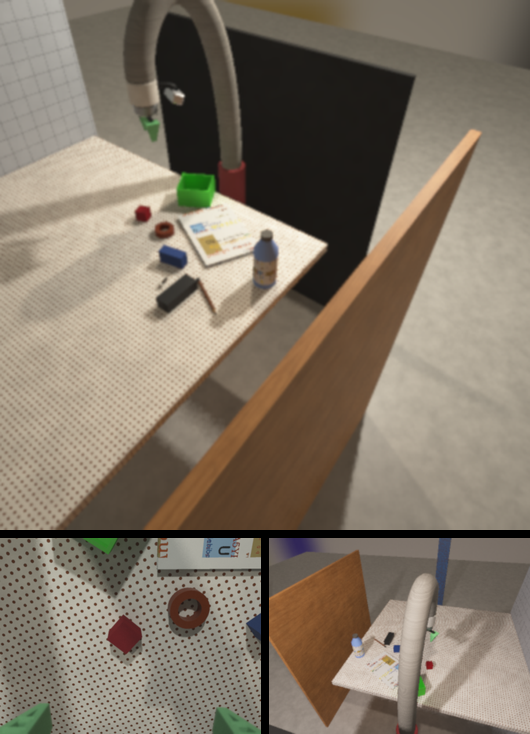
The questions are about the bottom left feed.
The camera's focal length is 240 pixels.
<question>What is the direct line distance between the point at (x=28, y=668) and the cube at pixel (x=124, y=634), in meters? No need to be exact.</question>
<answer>0.17 m</answer>
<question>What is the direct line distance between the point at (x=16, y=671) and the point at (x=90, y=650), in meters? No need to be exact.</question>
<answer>0.13 m</answer>
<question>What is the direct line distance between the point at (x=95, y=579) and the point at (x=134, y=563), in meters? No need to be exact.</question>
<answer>0.06 m</answer>
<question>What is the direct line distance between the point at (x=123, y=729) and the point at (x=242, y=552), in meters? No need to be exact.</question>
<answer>0.34 m</answer>
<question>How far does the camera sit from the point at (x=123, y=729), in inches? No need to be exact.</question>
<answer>17 in</answer>
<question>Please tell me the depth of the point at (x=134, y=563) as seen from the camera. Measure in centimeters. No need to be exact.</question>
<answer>32 cm</answer>
